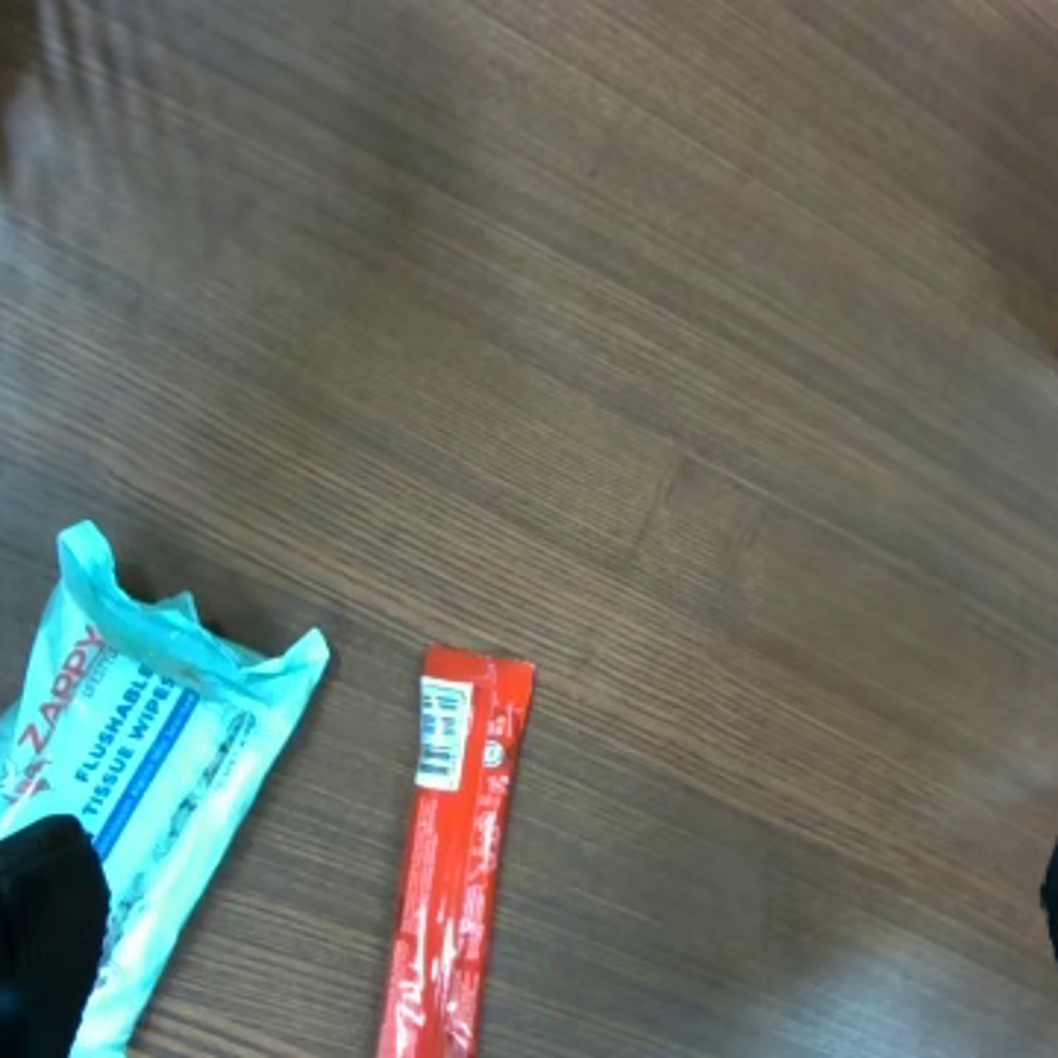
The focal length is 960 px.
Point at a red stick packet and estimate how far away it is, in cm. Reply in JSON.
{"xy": [477, 689], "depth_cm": 29.7}
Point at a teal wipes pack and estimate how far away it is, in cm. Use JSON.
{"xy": [139, 739], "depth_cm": 24.2}
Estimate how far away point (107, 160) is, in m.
0.283
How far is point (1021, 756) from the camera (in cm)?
37.4
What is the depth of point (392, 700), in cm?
29.6
